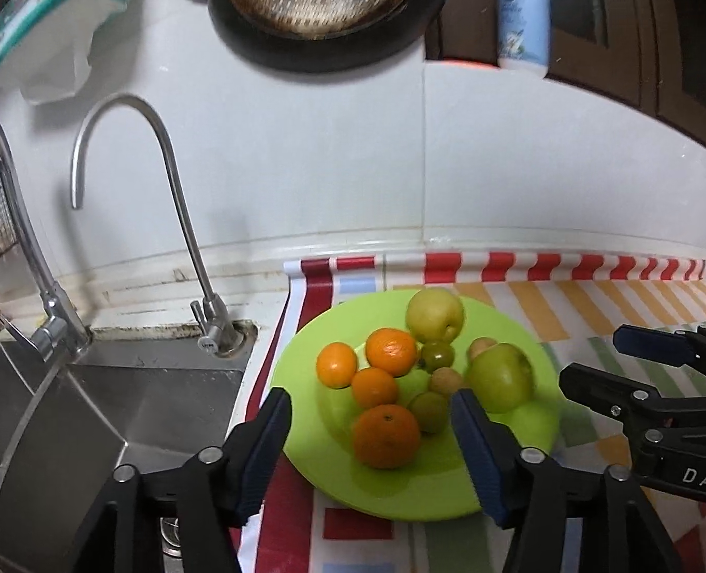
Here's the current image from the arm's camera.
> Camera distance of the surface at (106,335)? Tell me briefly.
Around 13.7 inches.
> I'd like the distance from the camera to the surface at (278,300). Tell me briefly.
About 14.1 inches.
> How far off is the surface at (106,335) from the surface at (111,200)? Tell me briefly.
About 7.3 inches apart.
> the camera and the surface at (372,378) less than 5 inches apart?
No
